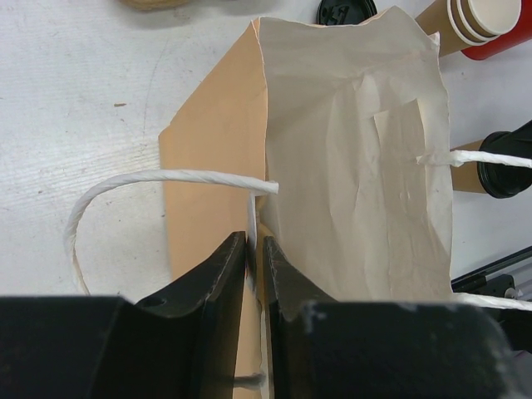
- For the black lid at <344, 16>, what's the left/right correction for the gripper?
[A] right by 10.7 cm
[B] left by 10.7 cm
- A
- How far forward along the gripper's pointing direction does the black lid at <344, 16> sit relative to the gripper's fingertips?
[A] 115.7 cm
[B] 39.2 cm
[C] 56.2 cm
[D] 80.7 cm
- B
